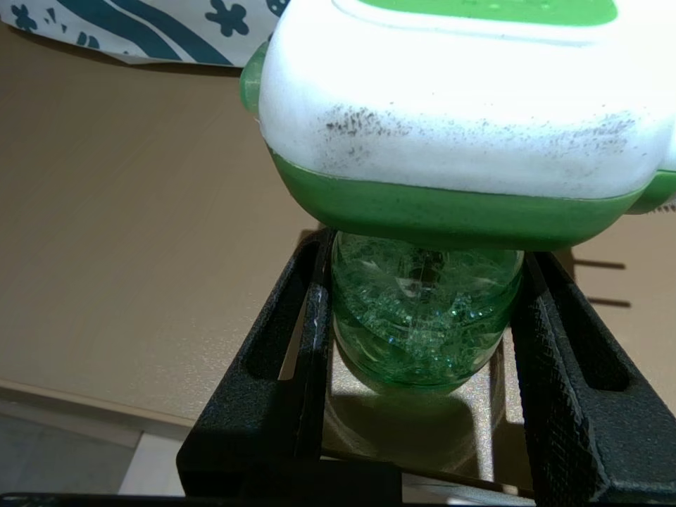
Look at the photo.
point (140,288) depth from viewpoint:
15.3 centimeters
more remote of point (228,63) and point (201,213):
point (228,63)
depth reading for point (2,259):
16.2 centimeters
